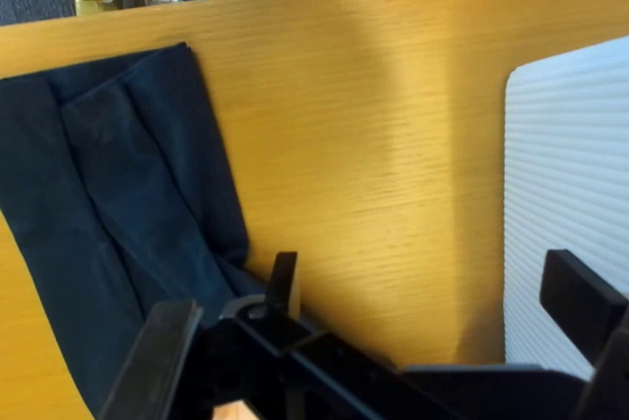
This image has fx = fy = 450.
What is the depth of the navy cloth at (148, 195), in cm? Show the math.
Real size ~ 16.3 cm
Edges: (23, 255), (226, 159)
Apparent size = sqrt((226 - 23)**2 + (255 - 159)**2) = 225 px
Distance = focal length * real size / apparent size = 450 * 16.3 / 225 = 32.6 cm
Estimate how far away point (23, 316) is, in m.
0.344
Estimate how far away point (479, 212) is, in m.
0.349
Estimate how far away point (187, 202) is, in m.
0.318
